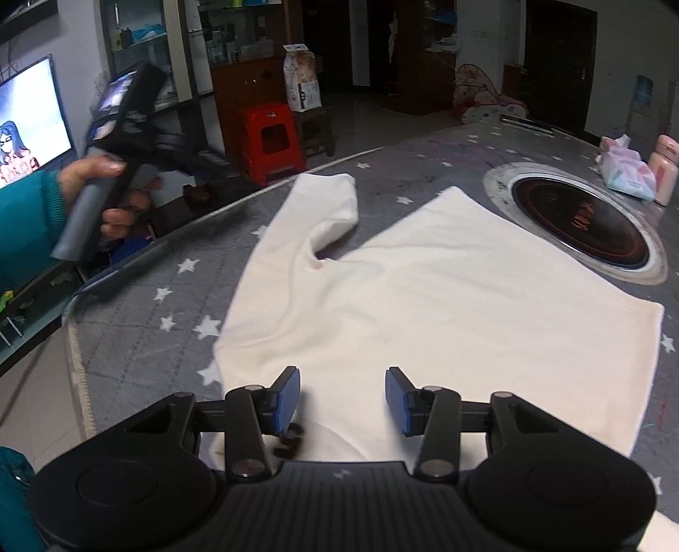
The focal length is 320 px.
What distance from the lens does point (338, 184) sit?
381 mm

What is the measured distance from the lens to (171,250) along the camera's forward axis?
331mm

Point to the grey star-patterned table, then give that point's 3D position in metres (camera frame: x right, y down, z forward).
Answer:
(139, 308), at (-0.191, 0.028, 0.263)

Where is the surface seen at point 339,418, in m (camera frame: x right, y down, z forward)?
(0.000, 0.082, 0.174)

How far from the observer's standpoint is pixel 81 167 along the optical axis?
8.09 inches

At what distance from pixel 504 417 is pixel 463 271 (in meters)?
0.210

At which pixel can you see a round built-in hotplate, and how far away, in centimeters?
(584, 221), 35.3 centimeters

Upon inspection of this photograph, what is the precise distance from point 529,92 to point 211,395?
4.848 metres

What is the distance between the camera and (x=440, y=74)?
330.0 cm

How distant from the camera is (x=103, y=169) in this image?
211 millimetres

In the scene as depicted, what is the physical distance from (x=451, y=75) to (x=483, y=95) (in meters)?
0.533

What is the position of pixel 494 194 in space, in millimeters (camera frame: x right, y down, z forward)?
(211, -114, 394)

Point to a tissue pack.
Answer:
[627, 173]

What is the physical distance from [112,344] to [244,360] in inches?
5.62

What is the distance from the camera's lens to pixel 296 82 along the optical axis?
1.864 m

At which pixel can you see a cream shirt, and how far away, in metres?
(428, 308), 0.236 metres

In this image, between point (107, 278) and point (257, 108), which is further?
point (257, 108)

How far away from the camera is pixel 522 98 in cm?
331.5

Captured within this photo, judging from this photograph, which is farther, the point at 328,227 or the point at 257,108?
the point at 257,108

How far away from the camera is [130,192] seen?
0.248 meters

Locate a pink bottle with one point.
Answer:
(664,169)

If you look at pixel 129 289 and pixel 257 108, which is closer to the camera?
pixel 129 289
